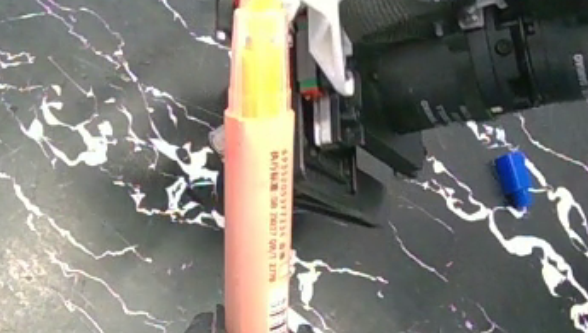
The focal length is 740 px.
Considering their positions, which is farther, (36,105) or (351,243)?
(351,243)

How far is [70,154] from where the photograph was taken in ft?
1.18

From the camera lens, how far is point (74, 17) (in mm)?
382

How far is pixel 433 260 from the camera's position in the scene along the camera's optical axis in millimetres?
419

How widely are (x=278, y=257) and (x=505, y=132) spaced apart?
1.230ft

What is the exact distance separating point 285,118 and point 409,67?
180 millimetres

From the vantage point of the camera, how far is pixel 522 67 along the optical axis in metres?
0.27

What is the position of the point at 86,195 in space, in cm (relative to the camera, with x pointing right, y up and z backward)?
(-10.2, -1.4, -35.6)

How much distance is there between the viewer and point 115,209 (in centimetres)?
35.9

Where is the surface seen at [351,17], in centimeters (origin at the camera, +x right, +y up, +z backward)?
(2.1, 5.4, -27.8)

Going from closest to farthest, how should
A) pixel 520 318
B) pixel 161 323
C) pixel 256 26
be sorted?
pixel 256 26, pixel 161 323, pixel 520 318

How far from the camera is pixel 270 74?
0.356ft

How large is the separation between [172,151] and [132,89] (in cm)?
3.8

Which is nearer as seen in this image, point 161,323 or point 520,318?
point 161,323

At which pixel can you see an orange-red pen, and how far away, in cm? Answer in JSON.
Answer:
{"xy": [256, 253], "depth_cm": 11.5}

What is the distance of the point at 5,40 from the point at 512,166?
11.42 inches

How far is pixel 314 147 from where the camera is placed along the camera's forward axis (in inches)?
10.98

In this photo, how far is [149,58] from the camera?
1.282 feet
